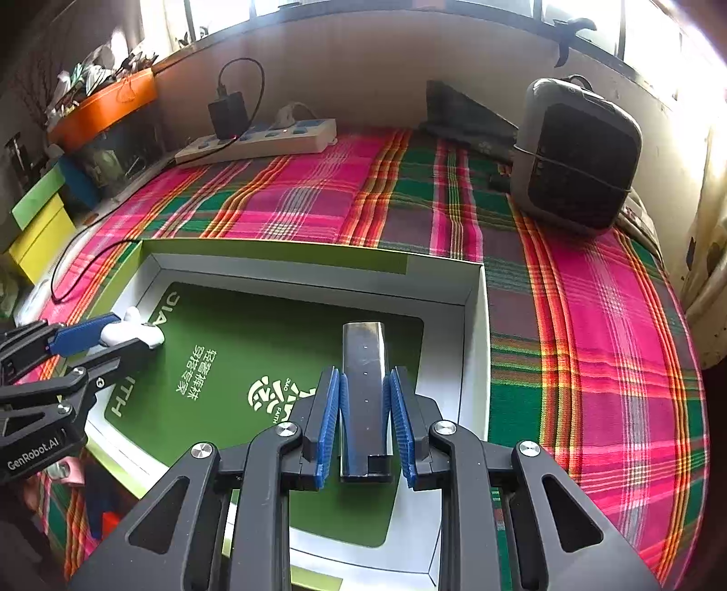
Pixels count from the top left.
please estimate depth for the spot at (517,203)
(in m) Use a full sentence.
In camera coordinates, the spot at (517,203) has a depth of 0.219 metres.

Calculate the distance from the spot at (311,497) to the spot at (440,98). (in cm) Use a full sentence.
The Euclidean distance from the spot at (311,497) to the spot at (440,98) measures 42.6 centimetres.

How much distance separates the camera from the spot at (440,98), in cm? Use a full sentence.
From the viewpoint of this photo, the spot at (440,98) is 28.8 centimetres away.

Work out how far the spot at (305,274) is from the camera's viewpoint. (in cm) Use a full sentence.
From the viewpoint of this photo, the spot at (305,274) is 15.8 centimetres away.

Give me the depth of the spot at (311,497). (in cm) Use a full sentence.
From the viewpoint of this photo, the spot at (311,497) is 10.1 centimetres away.

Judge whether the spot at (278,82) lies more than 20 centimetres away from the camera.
yes

